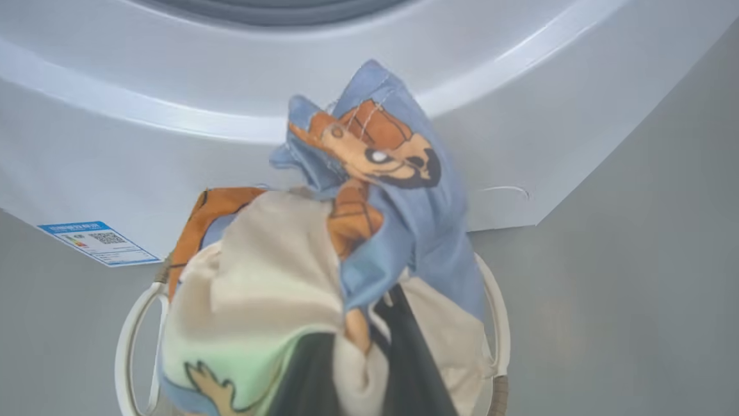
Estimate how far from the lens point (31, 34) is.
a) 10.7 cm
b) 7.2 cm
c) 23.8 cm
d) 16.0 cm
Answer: d
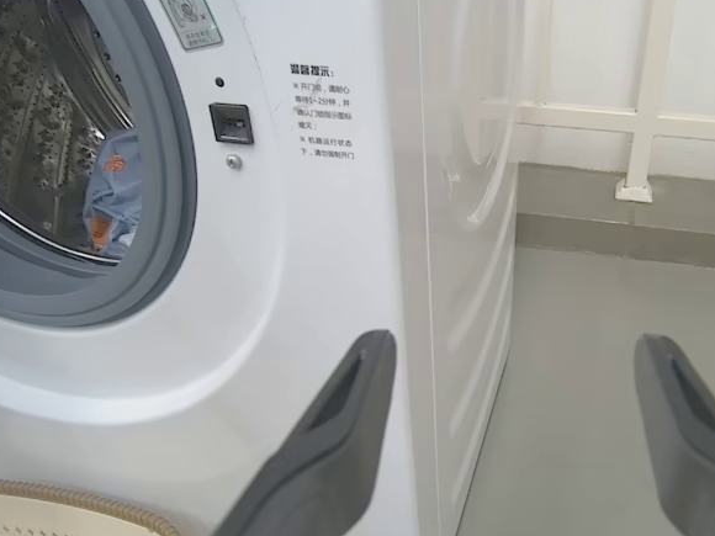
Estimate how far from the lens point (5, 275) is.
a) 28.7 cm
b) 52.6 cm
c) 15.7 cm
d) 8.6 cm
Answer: b
